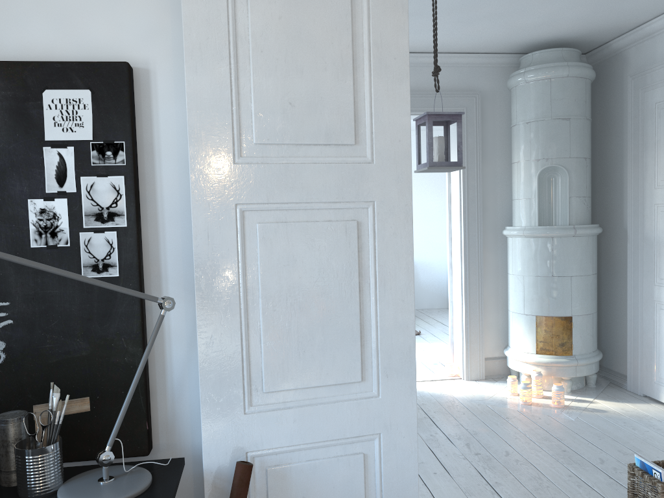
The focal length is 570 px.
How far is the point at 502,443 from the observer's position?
11.9ft

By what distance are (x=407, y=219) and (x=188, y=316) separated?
2.43ft

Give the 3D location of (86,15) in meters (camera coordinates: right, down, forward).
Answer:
(-0.72, -0.72, 1.69)

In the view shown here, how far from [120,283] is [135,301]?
0.07 metres

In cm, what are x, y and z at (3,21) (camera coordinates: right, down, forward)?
(-95, -69, 166)

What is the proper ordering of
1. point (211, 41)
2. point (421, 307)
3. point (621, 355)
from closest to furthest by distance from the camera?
point (211, 41) → point (621, 355) → point (421, 307)

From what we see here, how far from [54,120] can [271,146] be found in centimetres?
62

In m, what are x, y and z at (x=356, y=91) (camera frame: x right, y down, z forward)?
(0.07, -0.50, 1.71)

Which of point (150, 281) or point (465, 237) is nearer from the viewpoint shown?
point (150, 281)

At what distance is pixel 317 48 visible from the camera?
5.46ft

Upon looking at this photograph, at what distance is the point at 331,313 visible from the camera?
172 cm

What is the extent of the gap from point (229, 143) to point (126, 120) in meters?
0.33

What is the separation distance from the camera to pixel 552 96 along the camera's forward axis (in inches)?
177

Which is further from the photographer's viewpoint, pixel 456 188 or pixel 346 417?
pixel 456 188

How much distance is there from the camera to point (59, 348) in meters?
1.68

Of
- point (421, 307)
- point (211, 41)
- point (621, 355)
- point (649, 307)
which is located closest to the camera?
point (211, 41)

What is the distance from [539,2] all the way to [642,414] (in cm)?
292

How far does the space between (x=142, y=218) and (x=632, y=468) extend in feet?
7.92

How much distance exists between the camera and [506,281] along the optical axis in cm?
511

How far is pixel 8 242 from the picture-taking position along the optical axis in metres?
1.64

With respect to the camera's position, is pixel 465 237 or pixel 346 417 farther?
pixel 465 237

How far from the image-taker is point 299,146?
1.67 m

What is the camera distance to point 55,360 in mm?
1678
